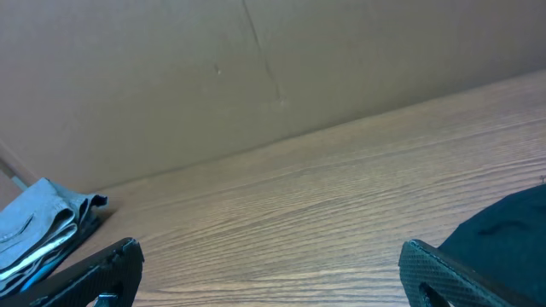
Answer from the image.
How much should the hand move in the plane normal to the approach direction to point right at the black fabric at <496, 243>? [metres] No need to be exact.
right by 0.20; down by 0.11
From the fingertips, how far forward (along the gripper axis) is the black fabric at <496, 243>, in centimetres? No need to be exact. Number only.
12
